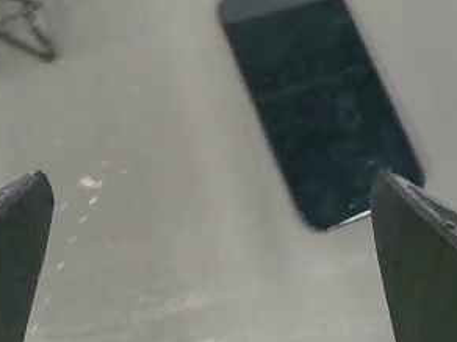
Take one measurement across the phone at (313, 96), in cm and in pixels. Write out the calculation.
Physical size: about 7.0 cm
Opposite edges: (261, 120), (375, 69)
Size in pixels = sqrt((375 - 261)^2 + (120 - 69)^2) = 125 px
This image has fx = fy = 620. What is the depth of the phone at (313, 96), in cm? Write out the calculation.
Depth = focal length * physical size / size in pixels = 620 * 7.0 / 125 = 34.7 cm
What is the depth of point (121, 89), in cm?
36.4
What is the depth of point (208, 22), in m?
0.365
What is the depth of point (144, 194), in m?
0.351
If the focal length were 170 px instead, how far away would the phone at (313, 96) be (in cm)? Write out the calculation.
Depth = focal length * physical size / size in pixels = 170 * 7.0 / 125 = 9.5 cm
